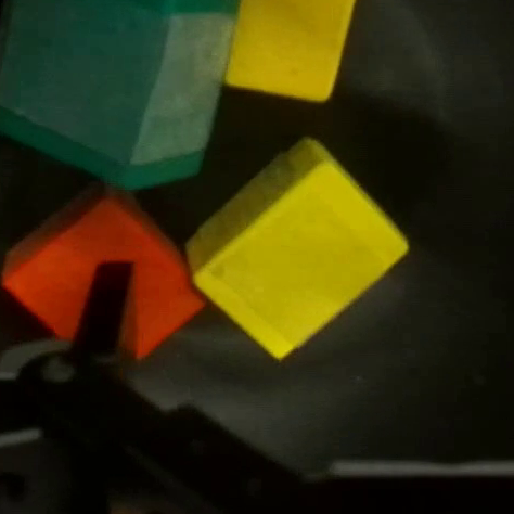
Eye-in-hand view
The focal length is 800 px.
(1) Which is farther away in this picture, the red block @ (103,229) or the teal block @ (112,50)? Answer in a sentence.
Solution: Seen from the camera, of the red block @ (103,229) and the teal block @ (112,50) the further one is the red block.
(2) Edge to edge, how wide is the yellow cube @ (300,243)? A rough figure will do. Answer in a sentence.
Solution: To fit around the yellow cube @ (300,243), the fingers should spread 0.04 meters.
